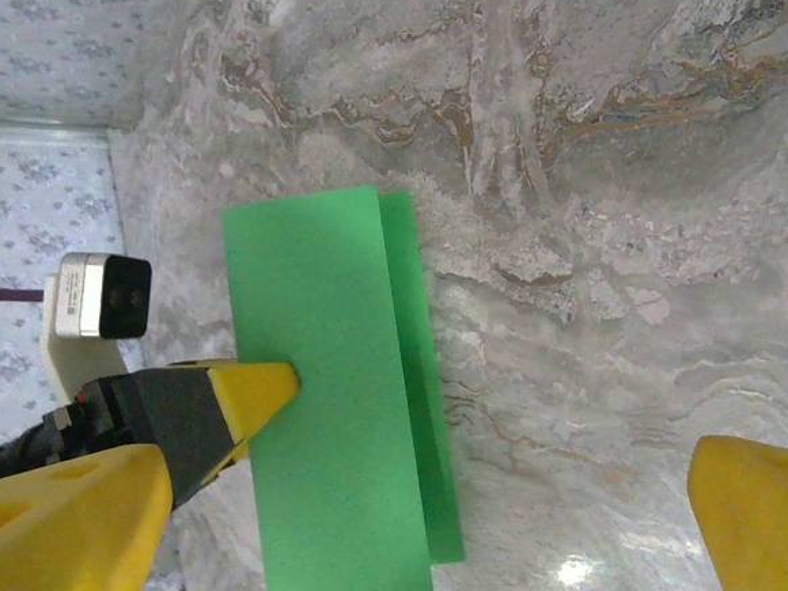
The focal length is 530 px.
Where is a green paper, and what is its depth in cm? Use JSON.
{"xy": [397, 207], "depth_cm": 28.2}
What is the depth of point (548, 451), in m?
0.23
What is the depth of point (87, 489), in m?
0.07
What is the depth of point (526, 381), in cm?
23.2
